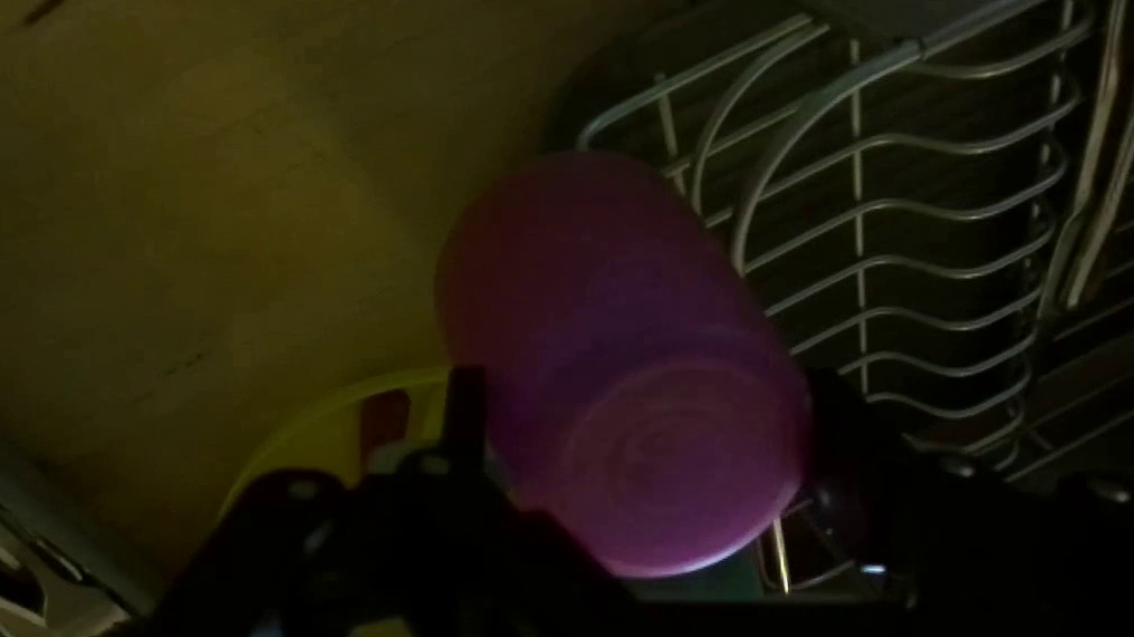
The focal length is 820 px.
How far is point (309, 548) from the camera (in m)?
0.103
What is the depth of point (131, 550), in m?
0.363
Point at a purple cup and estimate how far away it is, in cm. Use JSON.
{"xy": [649, 402], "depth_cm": 14.5}
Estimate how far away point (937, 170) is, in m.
0.327
